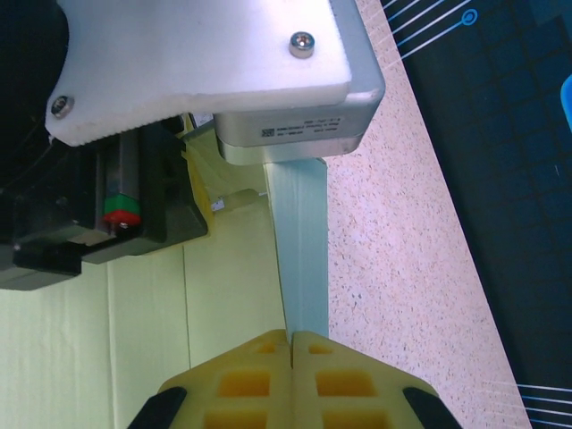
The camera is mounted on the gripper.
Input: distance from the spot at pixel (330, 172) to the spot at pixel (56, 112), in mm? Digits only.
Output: 255
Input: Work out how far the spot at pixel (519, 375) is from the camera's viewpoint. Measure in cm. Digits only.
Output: 50.1
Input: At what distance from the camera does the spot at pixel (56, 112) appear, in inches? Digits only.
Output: 2.9
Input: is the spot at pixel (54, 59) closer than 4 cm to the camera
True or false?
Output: False.
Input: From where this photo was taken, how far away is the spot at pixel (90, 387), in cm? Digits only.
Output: 15.7
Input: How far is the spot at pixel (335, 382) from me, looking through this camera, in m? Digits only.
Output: 0.073
